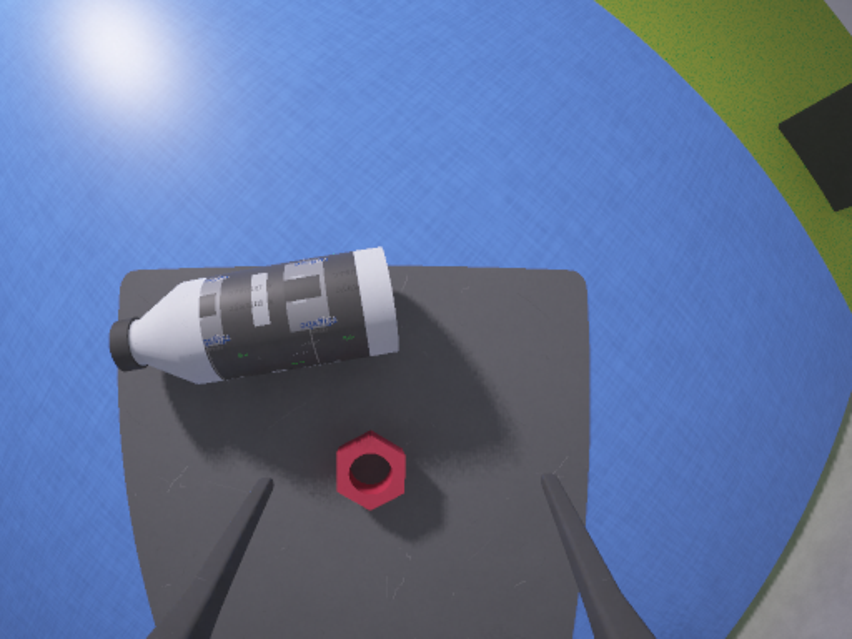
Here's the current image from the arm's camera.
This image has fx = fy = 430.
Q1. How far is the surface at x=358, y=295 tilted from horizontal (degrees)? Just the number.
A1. 2

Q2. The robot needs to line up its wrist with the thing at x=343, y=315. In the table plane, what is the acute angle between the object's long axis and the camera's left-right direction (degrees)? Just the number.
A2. 10

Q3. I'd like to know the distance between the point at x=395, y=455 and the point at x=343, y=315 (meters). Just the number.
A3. 0.087

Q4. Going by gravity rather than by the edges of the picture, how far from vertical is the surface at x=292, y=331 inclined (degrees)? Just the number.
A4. 67

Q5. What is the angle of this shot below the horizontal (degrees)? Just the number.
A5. 80

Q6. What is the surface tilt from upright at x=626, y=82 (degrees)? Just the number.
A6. 90

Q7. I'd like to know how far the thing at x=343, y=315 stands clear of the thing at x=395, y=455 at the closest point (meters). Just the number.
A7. 0.044

